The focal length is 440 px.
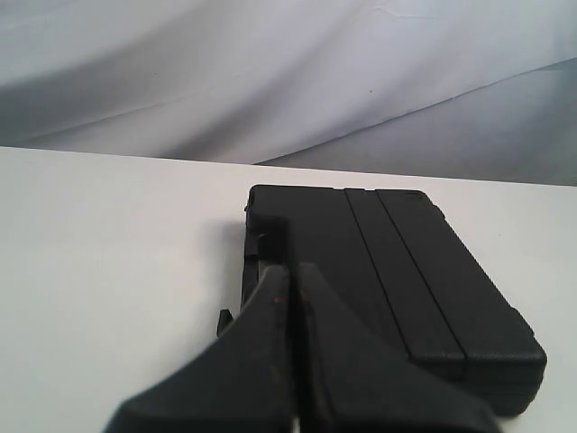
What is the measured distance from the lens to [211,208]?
0.572 metres

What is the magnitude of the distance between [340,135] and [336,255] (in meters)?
0.607

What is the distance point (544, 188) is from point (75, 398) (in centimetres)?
69.8

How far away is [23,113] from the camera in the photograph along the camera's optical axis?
91.4 cm

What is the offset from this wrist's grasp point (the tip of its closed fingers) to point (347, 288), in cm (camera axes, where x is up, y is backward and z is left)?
(-3.8, -22.1, -4.5)

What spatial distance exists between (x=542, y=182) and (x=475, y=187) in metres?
0.454

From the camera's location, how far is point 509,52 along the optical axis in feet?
2.900

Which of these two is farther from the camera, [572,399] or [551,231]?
[551,231]

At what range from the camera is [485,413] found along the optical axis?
53 millimetres

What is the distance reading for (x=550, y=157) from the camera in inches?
39.38

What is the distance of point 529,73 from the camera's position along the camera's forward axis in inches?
35.56

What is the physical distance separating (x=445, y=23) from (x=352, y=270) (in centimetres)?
67.5

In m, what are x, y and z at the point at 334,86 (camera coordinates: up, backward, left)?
(0.223, -0.899, -0.095)

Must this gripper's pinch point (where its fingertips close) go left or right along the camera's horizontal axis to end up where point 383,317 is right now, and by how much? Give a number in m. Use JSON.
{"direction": "right", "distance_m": 0.066}

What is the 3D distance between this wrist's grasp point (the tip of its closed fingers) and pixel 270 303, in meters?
0.029

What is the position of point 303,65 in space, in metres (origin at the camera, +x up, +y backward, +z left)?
(0.259, -0.878, -0.033)

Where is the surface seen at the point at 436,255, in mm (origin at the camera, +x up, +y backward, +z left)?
(-52, -390, -131)

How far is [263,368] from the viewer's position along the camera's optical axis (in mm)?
67

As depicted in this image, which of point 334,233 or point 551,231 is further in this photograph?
point 551,231

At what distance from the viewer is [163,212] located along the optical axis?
0.557 m

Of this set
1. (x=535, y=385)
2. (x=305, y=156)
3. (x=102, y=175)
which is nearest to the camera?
(x=535, y=385)

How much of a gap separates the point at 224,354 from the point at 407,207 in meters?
0.426

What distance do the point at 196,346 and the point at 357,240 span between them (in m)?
0.167

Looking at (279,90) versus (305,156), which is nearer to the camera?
(279,90)

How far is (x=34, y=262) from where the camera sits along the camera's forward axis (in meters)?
0.450

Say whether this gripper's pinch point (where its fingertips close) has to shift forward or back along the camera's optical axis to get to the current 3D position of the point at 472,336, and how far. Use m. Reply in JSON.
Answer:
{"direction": "forward", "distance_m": 0.178}

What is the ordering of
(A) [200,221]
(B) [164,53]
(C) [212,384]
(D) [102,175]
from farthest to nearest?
(B) [164,53] > (D) [102,175] > (A) [200,221] > (C) [212,384]
